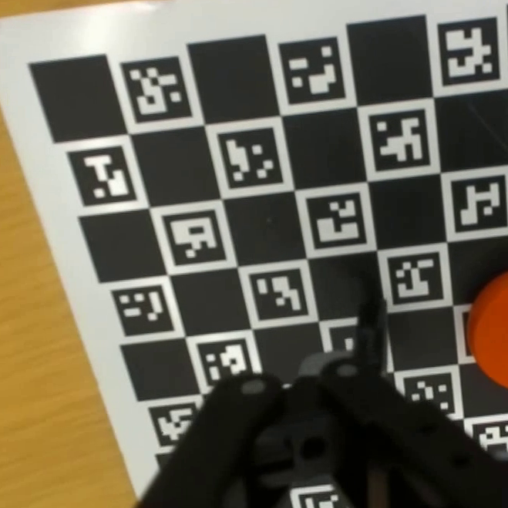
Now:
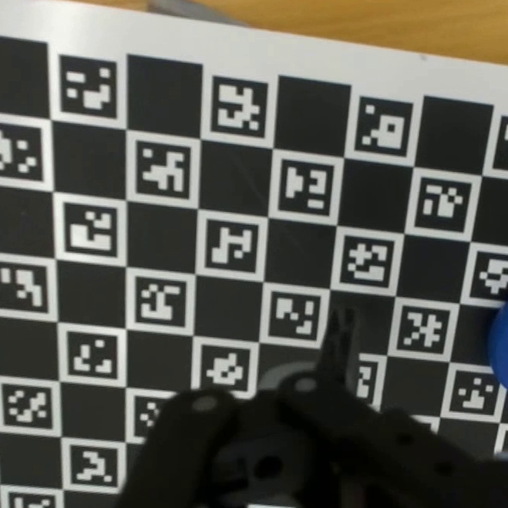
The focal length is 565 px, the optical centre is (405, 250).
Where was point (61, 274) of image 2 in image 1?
[314, 273]
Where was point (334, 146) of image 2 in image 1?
out of view
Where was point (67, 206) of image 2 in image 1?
[310, 201]
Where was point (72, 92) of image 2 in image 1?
[297, 80]
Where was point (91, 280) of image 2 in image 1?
[344, 272]
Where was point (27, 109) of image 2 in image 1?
[256, 111]
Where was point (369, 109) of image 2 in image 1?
out of view
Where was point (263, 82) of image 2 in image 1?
[491, 17]
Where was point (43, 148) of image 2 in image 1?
[278, 147]
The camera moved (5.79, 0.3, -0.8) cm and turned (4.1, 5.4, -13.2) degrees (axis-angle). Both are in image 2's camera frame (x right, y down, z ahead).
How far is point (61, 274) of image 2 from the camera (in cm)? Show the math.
Match in image 1: (314, 273)
Lens distortion: small
Corrected for the turn = (314, 273) rotated by (-4.1, -5.4, 13.2) degrees = (251, 286)
Parallax in x = 251 - 61 = 190 px
Pixels from centre = 251 - 405 = -154 px
Depth = (focal length · move right - pixels from centre · move ahead) / parallax = (565 · 5.79 - (-154) · (-0.8)) / 190 = (3271.35 - 123.2) / 190 = 3148.15 / 190 = 16.6 cm
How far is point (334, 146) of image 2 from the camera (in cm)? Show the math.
Match in image 1: out of view, so can't triangulate
Depth ≈ 15.9 cm
